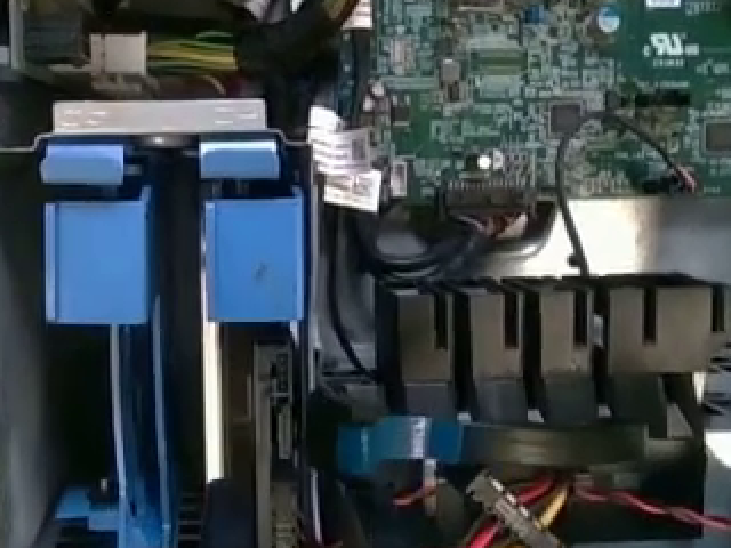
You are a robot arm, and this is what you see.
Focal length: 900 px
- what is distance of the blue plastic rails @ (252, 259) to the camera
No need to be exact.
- 19 centimeters
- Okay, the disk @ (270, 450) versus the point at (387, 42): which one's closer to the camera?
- The disk @ (270, 450)
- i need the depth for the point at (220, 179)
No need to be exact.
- 19 centimeters
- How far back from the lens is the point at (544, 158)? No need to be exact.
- 34 centimeters
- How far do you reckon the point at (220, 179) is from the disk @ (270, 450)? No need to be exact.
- 6 centimeters
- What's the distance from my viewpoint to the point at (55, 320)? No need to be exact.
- 18 centimeters
